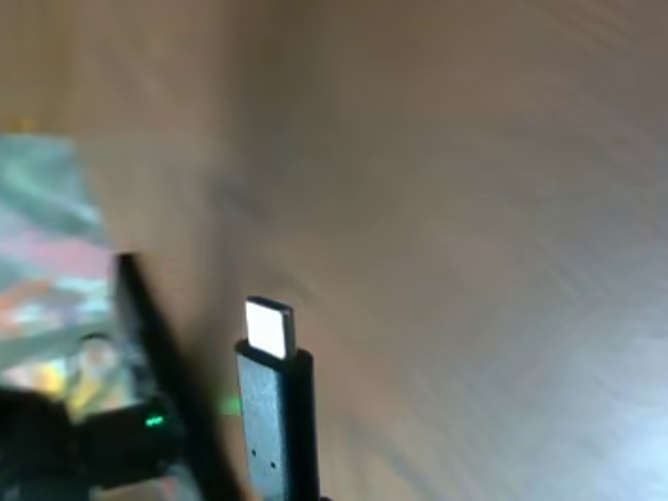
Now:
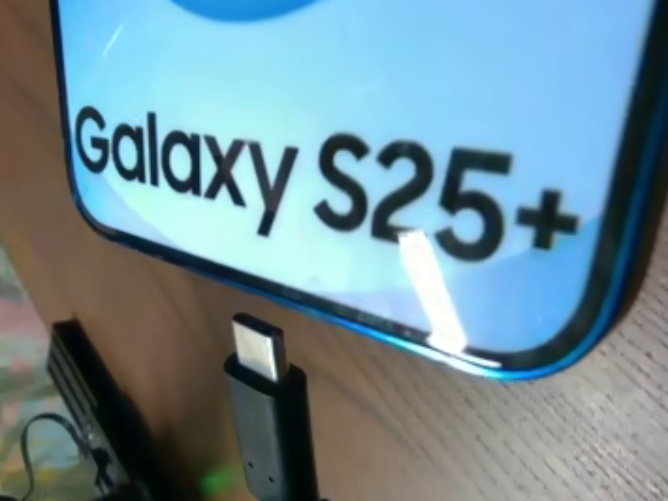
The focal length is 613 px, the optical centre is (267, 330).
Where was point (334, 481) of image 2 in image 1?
hidden
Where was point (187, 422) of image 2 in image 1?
[207, 342]
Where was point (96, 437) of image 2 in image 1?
[139, 356]
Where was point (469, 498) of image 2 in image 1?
[399, 395]
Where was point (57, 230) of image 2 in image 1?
[123, 170]
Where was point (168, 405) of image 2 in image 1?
[195, 327]
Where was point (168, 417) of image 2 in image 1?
[195, 338]
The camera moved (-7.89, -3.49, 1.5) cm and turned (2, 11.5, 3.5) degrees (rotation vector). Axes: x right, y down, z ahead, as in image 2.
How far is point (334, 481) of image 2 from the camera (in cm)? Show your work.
In image 1: hidden, so can't triangulate
Estimated depth ≈ 32.0 cm
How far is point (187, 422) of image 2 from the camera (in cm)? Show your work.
In image 1: (207, 342)
Lens distortion: small
Without the rotation = (207, 342) rotated by (-2, -11.5, -3.5) degrees = (80, 372)
Disparity in x = 80 - 187 = -107 px
Pixels from centre = 80 - 267 = -187 px
Depth = (focal length × move right - pixels from centre × move ahead) / disparity = (613 × (-7.89) - (-187) × 1.5) / (-107) = (-4836.57 - (-280.5)) / (-107) = -4556.07 / (-107) = 42.6 cm
